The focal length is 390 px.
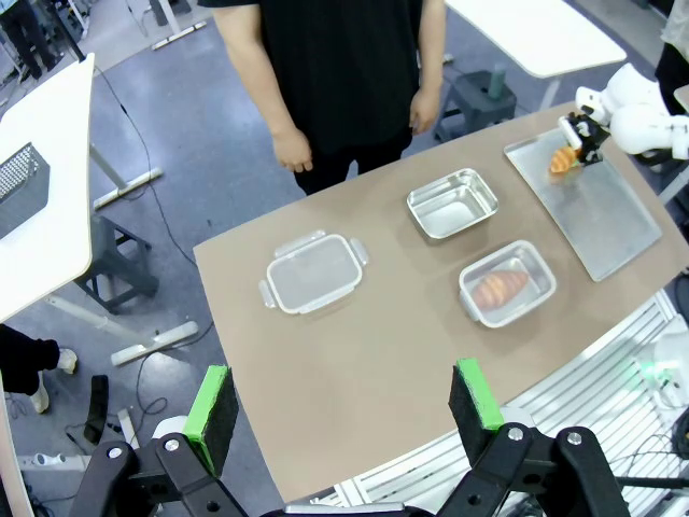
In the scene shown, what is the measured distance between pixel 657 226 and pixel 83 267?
5.026 feet

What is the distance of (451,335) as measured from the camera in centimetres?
75.5

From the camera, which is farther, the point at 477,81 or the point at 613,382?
the point at 477,81

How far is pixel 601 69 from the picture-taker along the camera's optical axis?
227.2 cm

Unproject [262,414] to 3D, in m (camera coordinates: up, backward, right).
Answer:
(-0.293, -0.716, -0.161)

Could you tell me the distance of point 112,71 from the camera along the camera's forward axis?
259.8 cm

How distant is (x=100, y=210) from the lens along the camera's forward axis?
204.0cm

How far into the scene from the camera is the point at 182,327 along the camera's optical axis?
1.674m

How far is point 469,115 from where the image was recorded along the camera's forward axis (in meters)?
1.626

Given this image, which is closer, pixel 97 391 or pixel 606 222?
pixel 606 222

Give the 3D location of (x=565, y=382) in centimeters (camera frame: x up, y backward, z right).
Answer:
(-28.8, -81.5, 53.9)

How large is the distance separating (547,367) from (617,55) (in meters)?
1.278

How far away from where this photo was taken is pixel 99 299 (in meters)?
1.600

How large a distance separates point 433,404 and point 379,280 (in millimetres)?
275

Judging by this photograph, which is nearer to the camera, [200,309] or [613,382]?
[613,382]

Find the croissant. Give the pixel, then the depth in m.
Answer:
[562, 162], 0.858 m

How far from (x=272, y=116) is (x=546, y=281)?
680 mm

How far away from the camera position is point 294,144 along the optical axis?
0.863 metres
